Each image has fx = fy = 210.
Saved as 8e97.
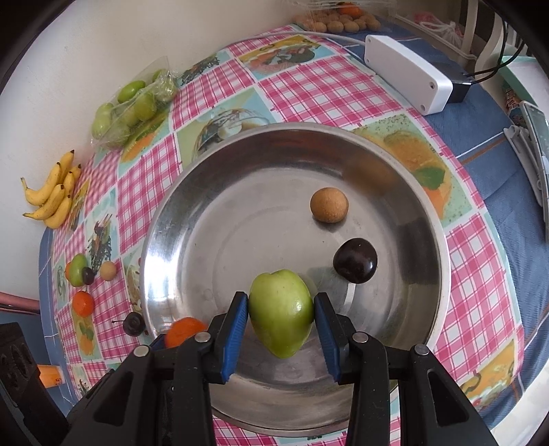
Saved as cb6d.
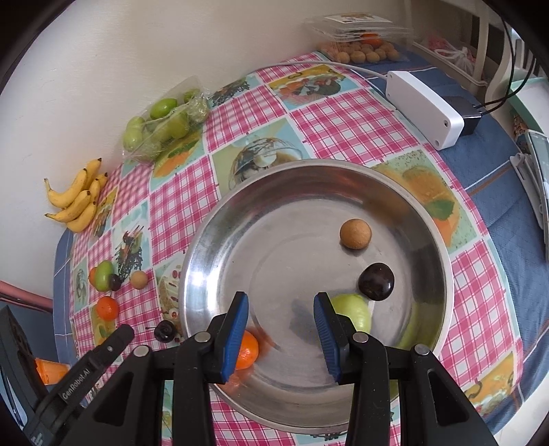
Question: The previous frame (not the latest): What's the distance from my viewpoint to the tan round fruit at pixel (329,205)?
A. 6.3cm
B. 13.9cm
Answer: B.

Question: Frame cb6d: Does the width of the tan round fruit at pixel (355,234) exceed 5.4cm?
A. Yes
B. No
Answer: B.

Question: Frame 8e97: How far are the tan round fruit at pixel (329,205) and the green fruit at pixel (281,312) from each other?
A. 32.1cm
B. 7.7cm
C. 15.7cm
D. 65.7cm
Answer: B.

